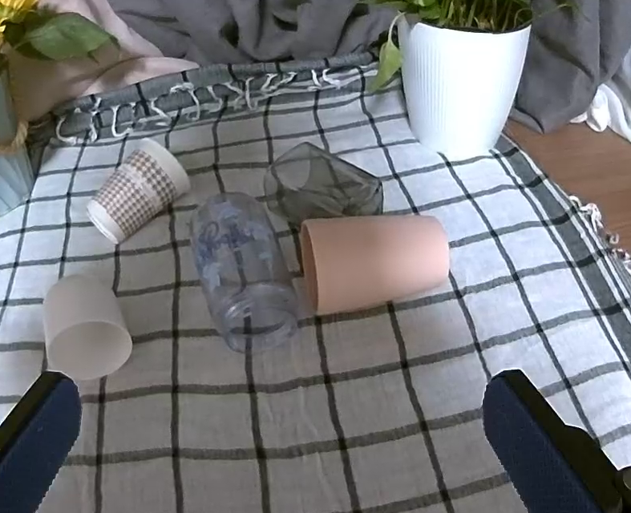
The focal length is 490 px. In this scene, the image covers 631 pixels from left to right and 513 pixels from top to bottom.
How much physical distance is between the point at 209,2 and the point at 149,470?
1.624 ft

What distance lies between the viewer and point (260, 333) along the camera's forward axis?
14.61 inches

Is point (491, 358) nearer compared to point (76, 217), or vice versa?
point (491, 358)

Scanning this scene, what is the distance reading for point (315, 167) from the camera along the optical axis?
1.438ft

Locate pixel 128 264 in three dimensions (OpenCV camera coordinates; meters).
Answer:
(-0.177, 0.009, 0.446)

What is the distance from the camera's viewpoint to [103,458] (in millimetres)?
316

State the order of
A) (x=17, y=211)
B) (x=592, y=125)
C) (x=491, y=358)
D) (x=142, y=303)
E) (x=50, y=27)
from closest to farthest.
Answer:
(x=491, y=358), (x=142, y=303), (x=50, y=27), (x=17, y=211), (x=592, y=125)

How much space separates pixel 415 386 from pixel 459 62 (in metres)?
0.294

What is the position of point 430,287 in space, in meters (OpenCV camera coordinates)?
(0.090, 0.025, 0.381)

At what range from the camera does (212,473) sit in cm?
31.1

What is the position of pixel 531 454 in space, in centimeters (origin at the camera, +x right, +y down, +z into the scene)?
(4.4, 4.0, 8.7)

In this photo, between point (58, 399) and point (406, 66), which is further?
point (406, 66)

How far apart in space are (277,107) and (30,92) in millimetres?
326

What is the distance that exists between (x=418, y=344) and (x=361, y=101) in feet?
1.154

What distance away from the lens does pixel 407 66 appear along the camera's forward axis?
475 mm

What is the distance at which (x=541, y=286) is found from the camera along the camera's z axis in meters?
0.396

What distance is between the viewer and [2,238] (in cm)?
48.0

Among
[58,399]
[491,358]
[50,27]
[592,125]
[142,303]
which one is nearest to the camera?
[58,399]

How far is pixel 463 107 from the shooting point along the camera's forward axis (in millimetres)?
472

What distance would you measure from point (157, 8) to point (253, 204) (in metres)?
0.361

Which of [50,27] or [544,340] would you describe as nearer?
[544,340]

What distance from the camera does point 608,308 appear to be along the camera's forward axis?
372mm

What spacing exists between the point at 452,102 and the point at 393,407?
30.5 cm
